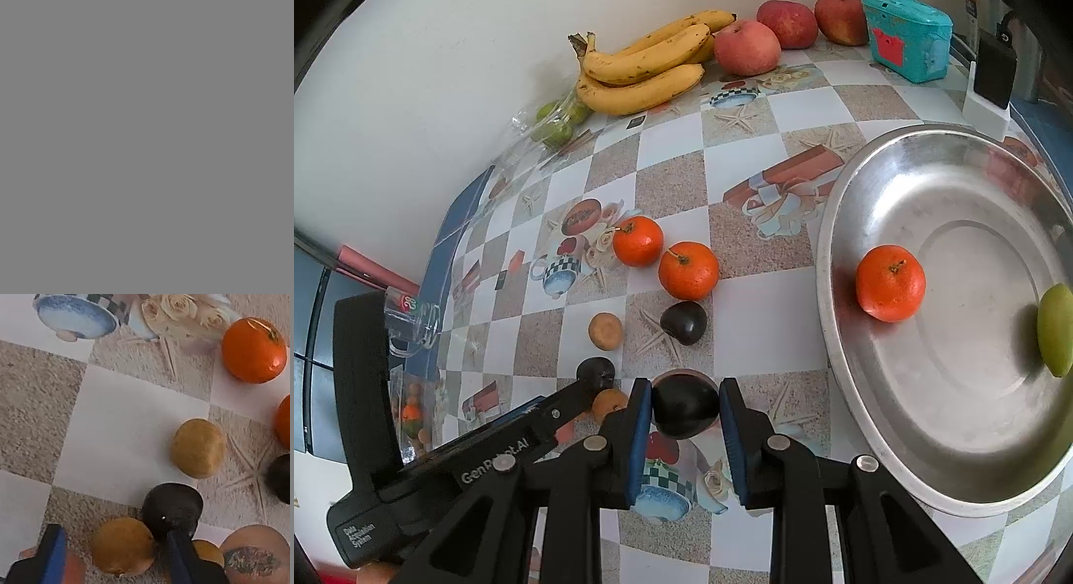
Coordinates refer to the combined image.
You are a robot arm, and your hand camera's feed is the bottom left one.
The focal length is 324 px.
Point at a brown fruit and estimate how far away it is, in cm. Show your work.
Location: (123, 546)
Edges: (90, 546), (155, 546)
Size in pixels = 155 - 90 = 65 px
Real size ~ 2.6 cm
Distance = focal length * real size / size in pixels = 324 * 2.6 / 65 = 13.0 cm
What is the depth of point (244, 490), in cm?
15.7
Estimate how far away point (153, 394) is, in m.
0.16
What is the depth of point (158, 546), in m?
0.14
